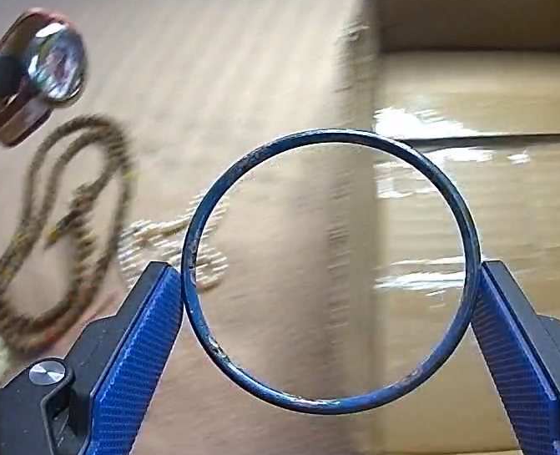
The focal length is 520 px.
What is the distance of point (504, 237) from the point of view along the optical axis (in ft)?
0.757

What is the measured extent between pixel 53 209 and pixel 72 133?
0.062 metres

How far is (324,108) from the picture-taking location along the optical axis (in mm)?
301

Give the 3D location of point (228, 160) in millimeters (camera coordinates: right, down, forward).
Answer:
(-30, -38, 293)

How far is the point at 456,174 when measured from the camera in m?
0.254

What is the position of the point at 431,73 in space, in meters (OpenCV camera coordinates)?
(0.092, -0.092, 0.292)

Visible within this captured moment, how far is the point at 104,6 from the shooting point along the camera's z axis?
1.344 feet

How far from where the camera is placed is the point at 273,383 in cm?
22.3

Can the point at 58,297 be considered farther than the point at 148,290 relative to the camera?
Yes

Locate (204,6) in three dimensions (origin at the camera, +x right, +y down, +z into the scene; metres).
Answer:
(-0.063, -0.174, 0.381)

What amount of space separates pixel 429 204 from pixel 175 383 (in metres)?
0.150

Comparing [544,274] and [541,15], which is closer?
[544,274]

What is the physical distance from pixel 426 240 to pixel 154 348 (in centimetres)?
16.9

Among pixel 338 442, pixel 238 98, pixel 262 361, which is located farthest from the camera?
pixel 238 98

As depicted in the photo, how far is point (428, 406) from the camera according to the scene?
0.198 m

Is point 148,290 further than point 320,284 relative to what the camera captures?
No

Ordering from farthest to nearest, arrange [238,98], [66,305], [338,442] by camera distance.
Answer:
1. [238,98]
2. [66,305]
3. [338,442]

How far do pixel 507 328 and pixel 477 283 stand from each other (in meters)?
0.020

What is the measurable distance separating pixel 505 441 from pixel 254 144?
0.676ft

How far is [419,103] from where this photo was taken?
281 mm

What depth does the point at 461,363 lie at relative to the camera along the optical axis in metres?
0.204

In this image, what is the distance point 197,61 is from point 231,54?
2.5 cm

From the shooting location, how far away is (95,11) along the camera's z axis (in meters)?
0.409
